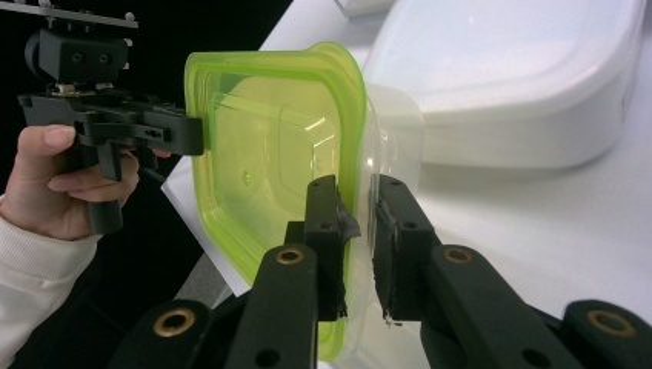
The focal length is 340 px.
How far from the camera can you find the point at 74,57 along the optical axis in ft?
0.709

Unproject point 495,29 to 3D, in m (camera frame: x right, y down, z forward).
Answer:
(0.079, -0.072, 0.154)

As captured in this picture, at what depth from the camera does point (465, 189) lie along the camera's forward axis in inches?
7.75

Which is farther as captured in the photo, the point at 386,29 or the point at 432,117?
the point at 386,29

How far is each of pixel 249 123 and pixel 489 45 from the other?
0.122m

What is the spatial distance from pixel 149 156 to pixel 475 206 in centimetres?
22.7

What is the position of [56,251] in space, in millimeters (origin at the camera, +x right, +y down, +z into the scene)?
(-222, 56, 274)

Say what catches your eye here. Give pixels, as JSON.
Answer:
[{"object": "container", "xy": [268, 154]}]

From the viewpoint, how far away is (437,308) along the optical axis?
0.067 metres

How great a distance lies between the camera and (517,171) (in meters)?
0.182

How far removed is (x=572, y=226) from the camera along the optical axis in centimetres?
15.4

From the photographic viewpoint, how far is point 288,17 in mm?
520

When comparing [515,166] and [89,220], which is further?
[89,220]

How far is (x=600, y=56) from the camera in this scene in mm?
118

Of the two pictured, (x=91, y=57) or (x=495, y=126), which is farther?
(x=91, y=57)

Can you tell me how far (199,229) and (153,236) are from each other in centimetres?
92.4

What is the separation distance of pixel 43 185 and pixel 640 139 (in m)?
0.349

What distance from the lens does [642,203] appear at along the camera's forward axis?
0.467ft
